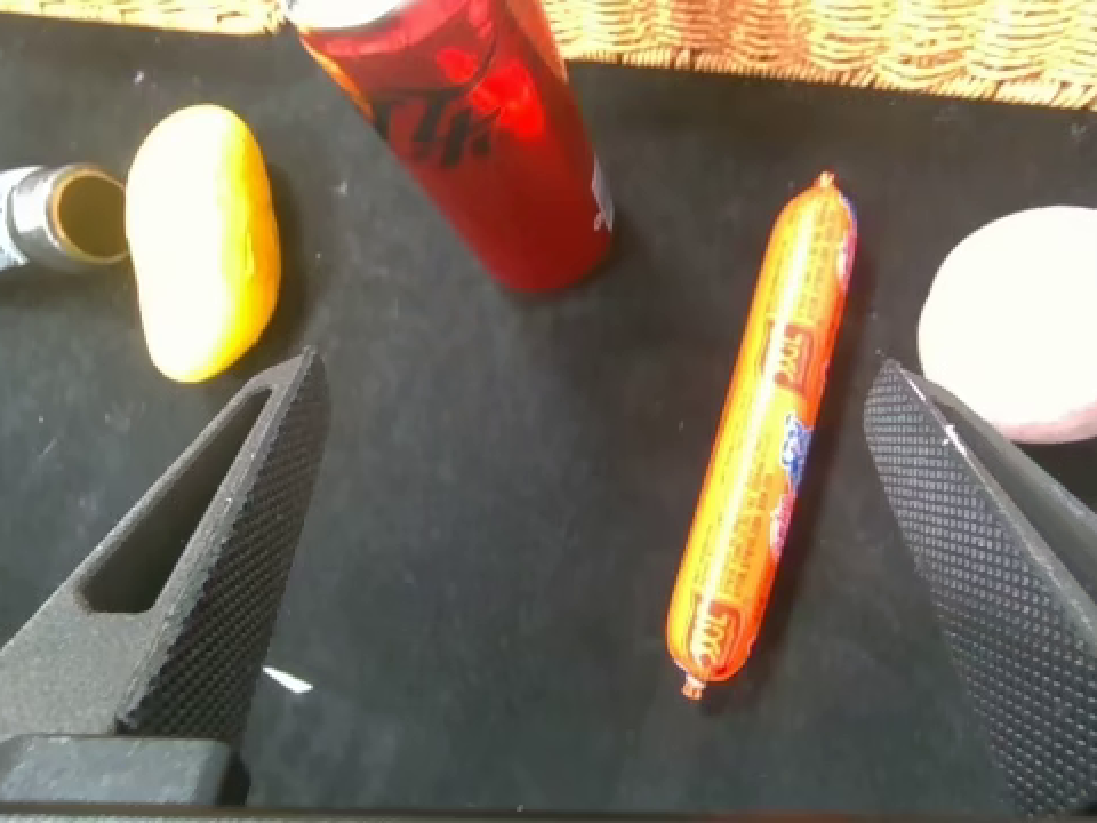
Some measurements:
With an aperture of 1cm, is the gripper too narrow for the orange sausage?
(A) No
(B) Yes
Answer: (B) Yes
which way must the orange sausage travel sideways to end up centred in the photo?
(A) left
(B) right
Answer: (A) left
